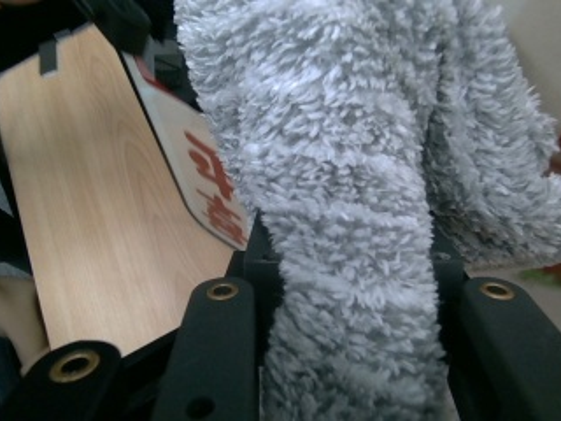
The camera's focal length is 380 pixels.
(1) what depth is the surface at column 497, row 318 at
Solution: 0.063 metres.
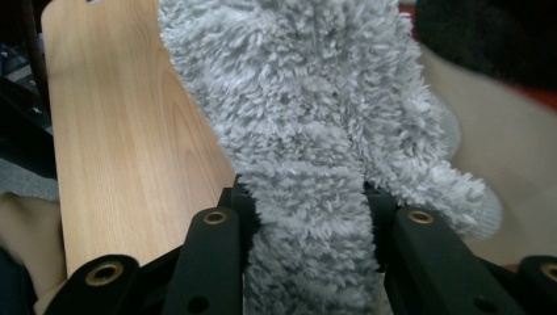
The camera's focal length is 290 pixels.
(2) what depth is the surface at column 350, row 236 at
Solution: 0.072 metres.
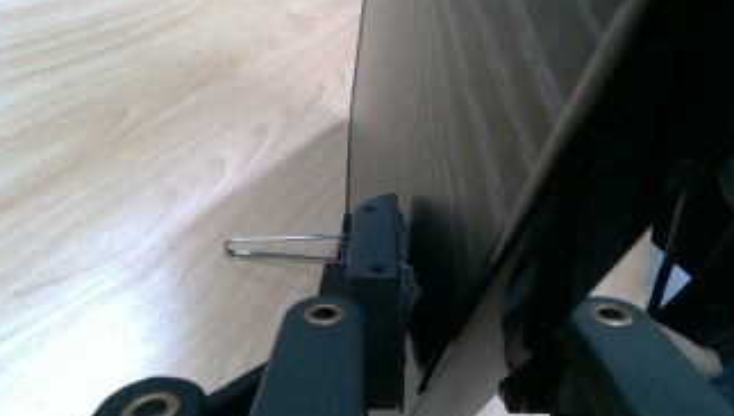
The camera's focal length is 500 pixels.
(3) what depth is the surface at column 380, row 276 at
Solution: 0.085 metres.
